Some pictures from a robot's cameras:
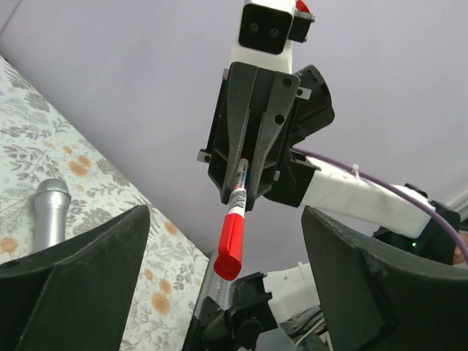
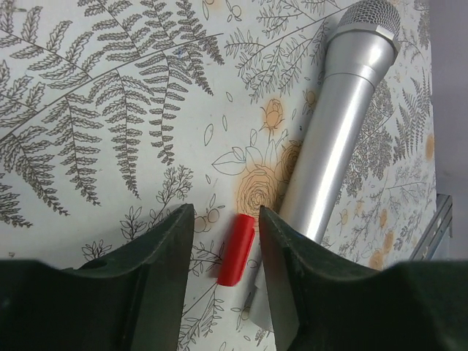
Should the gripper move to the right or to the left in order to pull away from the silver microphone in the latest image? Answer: Left.
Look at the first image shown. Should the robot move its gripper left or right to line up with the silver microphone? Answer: Left.
